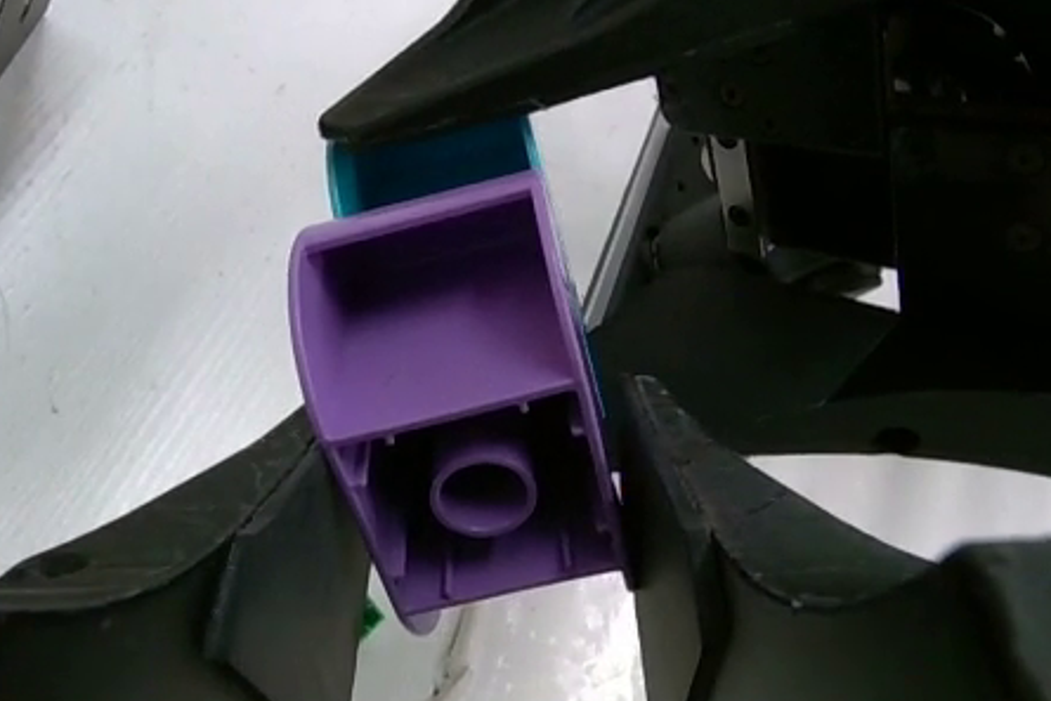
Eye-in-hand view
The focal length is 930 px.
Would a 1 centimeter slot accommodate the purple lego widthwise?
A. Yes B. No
B. No
